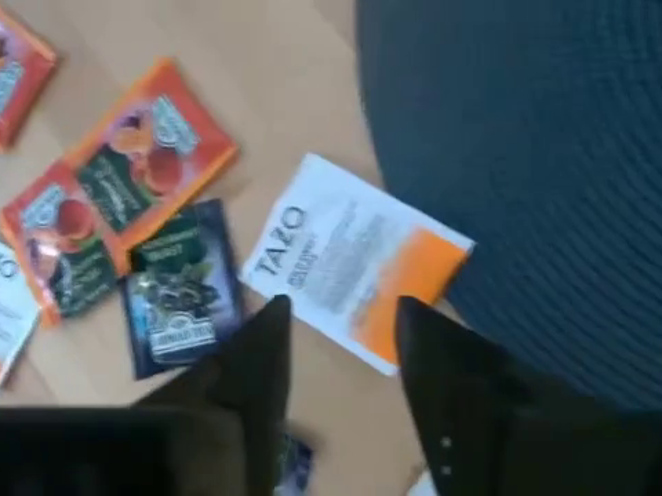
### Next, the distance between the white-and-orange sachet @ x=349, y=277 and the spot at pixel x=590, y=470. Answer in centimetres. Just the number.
14.9

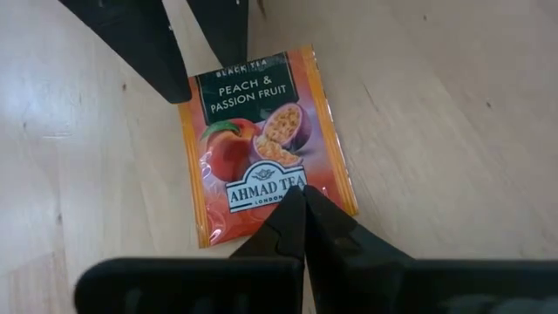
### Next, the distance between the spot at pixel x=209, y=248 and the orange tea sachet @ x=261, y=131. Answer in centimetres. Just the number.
5.2

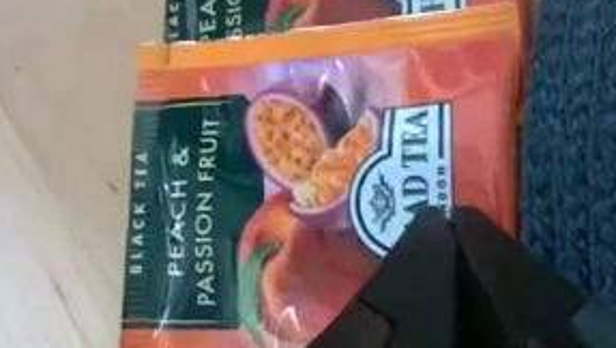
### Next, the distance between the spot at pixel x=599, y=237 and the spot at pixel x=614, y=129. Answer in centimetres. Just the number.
1.7

